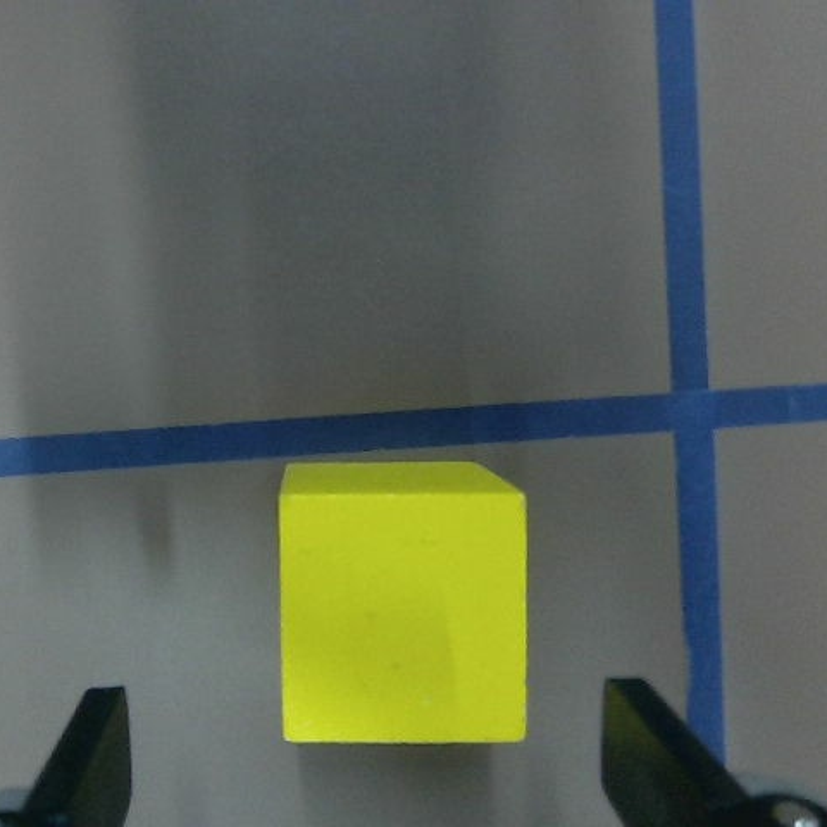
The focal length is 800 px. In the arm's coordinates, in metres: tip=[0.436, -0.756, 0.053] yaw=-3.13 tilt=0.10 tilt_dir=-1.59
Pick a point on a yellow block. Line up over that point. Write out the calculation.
Yellow block: pixel (404, 612)
Spot straight below the gripper: (360, 700)
Gap right in the image ≈ 0.009 m
Gap up in the image ≈ 0.018 m
Image right, in the arm's axes = (cos(yaw), sin(yaw)) = (cos(-3.13), sin(-3.13)) = (-1.000, -0.012)
Image up, in the arm's axes = (-sin(yaw), cos(yaw)) = (0.012, -1.000)
Move = gap right * image right + gap up * image up = 0.009 * (-1.000, -0.012) + 0.018 * (0.012, -1.000) = (-0.009, -0.018) m
Goal = tip + move = (0.436, -0.756) + (-0.009, -0.018) = (0.427, -0.774) m
Length of the move = sqrt((-0.009)^2 + (-0.018)^2) = 0.02012 m
Lined up already (within 0.02 m)? 0.02012 >= 0.02, so no
